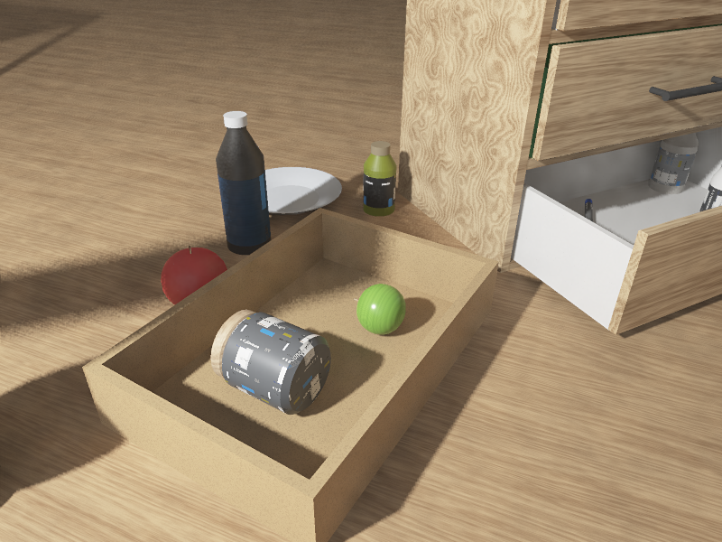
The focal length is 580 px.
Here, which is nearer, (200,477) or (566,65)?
(200,477)

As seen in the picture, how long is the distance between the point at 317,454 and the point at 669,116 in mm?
646

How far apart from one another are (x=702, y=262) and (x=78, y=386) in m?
0.715

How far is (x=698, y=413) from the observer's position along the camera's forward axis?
59.0 centimetres

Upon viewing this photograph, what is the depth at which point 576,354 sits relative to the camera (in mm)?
664

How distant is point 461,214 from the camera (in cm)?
85.6

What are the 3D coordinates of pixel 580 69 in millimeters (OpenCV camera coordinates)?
(255, -234, 669)

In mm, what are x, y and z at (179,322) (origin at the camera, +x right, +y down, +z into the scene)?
(-191, 54, 607)

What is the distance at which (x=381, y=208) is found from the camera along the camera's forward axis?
0.934 m

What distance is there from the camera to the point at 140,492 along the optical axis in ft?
1.661

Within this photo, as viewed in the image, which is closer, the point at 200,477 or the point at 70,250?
the point at 200,477

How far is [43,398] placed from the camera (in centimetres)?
59.8

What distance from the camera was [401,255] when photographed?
74.9 centimetres

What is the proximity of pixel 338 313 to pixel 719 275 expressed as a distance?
47.2 cm

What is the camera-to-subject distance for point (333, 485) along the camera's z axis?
444 mm

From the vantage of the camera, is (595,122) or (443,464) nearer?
(443,464)

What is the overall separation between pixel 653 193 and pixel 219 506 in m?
0.857
